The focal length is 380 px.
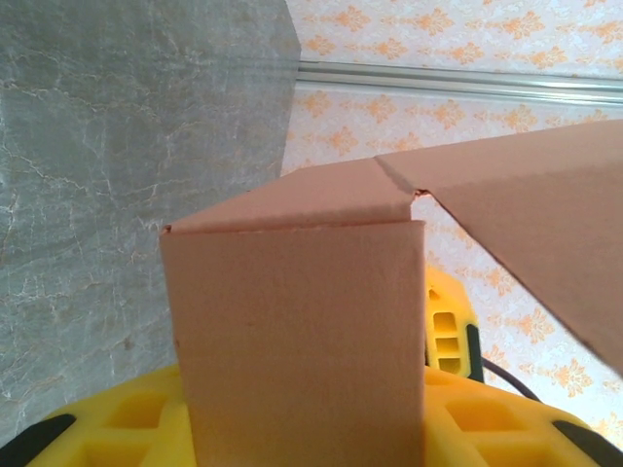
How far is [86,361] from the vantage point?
0.268 metres

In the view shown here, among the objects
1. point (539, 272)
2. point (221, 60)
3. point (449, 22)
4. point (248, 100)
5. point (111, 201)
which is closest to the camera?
point (539, 272)

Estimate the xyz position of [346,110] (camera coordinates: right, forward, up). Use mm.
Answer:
(76, 738, 239)

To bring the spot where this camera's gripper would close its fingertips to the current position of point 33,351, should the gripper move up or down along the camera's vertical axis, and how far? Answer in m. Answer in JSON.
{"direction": "down", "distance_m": 0.035}

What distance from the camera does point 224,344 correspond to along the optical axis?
6.0 centimetres

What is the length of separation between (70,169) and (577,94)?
75.8cm

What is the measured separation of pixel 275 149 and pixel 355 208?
1.944ft

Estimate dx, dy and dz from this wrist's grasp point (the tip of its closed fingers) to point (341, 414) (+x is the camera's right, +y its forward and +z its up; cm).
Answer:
(0.4, -3.1, 0.5)

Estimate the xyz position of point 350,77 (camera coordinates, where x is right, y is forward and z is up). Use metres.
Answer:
(0.083, 0.721, 0.297)

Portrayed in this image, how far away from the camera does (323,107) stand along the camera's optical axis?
0.748 m

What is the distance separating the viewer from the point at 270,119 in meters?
0.580

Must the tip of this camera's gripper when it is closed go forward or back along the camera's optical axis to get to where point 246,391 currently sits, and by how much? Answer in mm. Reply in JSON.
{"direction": "back", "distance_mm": 31}

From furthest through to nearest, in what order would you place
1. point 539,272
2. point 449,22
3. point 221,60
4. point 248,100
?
point 449,22 → point 248,100 → point 221,60 → point 539,272

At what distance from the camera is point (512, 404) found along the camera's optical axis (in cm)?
6.7

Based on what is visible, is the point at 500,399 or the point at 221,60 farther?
the point at 221,60

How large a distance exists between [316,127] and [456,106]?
0.259m

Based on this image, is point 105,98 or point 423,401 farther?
point 105,98

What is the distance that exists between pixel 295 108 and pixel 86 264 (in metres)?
0.585

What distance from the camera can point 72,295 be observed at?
0.247 meters

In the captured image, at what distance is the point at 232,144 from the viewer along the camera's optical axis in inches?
18.07

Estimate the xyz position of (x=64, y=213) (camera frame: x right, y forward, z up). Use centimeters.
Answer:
(-14.8, 23.2, 1.3)

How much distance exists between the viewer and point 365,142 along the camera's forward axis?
72.1 centimetres

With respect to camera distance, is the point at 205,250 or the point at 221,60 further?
the point at 221,60

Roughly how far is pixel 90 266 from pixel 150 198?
7.8cm

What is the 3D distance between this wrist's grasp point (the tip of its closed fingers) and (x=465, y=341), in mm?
126

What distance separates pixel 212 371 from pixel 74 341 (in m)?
0.244

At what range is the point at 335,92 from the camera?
0.746 meters
